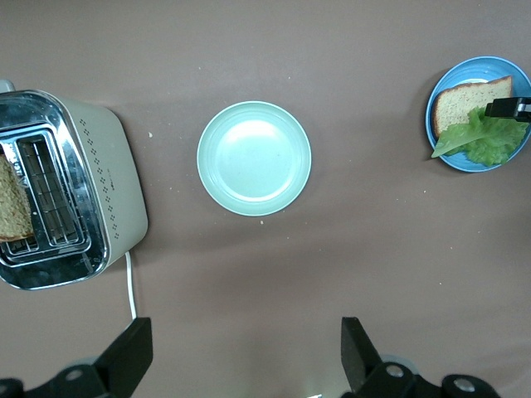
<question>Give the sideways, vertical and forward/back distances from the fingertips to the toaster at column 65, row 147.</question>
<answer>Looks like 23.9 cm to the left, 11.0 cm up and 23.7 cm forward.</answer>
